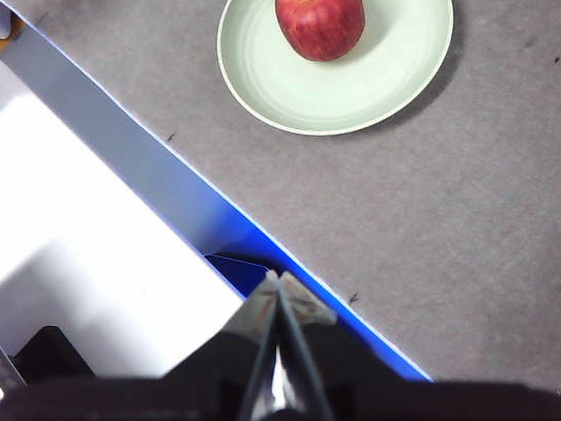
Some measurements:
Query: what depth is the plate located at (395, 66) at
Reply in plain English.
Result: I'd estimate 39.4 cm.
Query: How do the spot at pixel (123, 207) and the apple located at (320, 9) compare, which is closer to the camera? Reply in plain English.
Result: That would be the apple located at (320, 9).
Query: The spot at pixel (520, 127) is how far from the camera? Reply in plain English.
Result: Estimated at 36.4 cm.
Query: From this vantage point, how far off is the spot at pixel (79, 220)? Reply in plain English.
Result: That's 42.7 cm.
